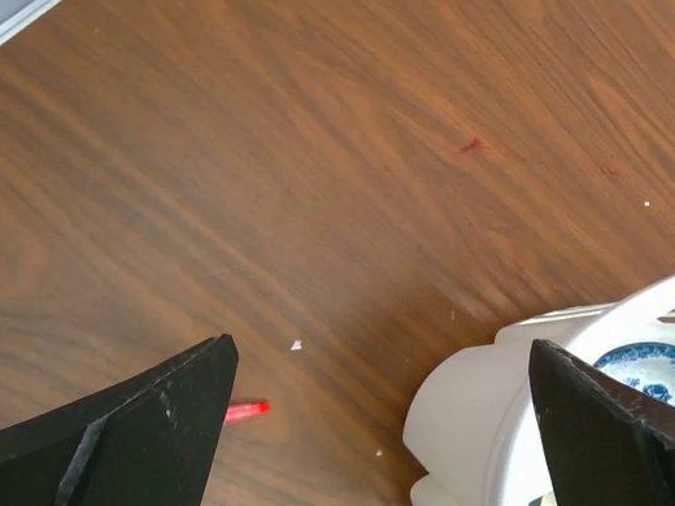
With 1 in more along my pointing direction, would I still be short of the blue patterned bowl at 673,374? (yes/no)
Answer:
Yes.
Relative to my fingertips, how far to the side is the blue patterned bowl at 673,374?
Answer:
Right 0.18 m.
